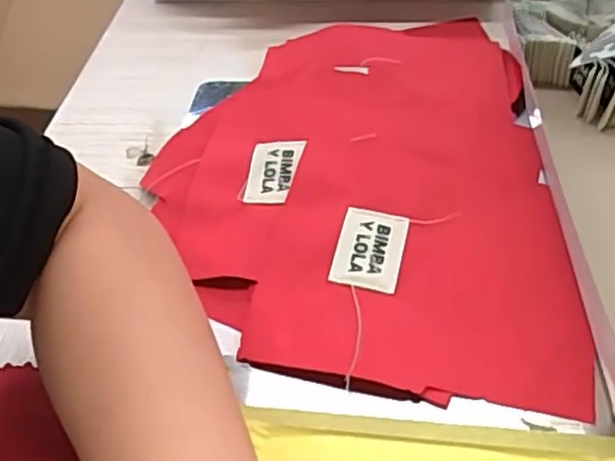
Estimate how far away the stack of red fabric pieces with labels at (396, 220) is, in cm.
41.2
